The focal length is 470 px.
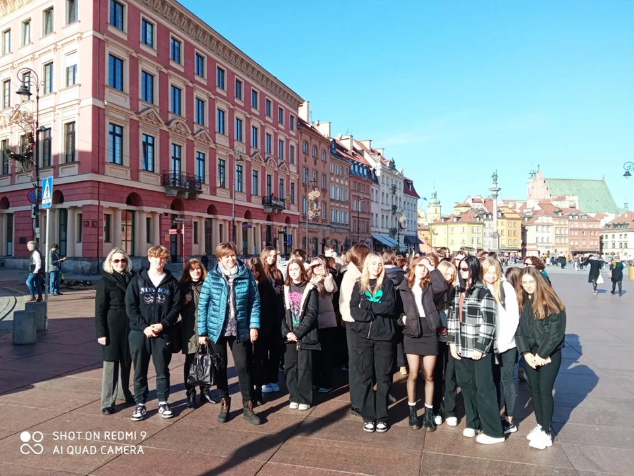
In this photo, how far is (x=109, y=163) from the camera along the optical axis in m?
26.3

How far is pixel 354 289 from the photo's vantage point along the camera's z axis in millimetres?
4988

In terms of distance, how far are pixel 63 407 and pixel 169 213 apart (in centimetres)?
2699

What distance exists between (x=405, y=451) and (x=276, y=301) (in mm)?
2454

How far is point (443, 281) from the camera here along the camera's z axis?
5320 mm

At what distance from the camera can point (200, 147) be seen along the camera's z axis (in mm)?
34438

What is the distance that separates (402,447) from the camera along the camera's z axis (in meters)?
4.43

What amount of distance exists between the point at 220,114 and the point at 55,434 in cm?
3478

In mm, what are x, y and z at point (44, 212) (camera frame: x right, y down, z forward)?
(-16355, -1526, 28406)

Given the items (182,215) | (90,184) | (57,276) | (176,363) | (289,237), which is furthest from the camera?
(289,237)

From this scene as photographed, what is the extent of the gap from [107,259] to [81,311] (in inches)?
342

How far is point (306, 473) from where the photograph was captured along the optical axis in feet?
12.7

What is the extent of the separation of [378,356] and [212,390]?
252 centimetres

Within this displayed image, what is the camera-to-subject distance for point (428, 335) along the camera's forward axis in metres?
4.88

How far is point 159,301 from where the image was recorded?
16.6 feet

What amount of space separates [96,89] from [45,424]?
24.5m

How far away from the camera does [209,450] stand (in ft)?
14.2

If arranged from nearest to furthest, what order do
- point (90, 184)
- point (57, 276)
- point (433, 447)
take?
point (433, 447) → point (57, 276) → point (90, 184)

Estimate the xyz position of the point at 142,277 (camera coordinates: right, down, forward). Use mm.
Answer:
(-1880, 430, 5094)

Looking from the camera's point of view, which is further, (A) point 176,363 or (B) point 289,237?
(B) point 289,237

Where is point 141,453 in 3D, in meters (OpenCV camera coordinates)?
(-1.57, 1.93, 4.25)

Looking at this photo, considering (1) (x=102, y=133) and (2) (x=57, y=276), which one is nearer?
(2) (x=57, y=276)

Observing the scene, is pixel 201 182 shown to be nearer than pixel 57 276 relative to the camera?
No
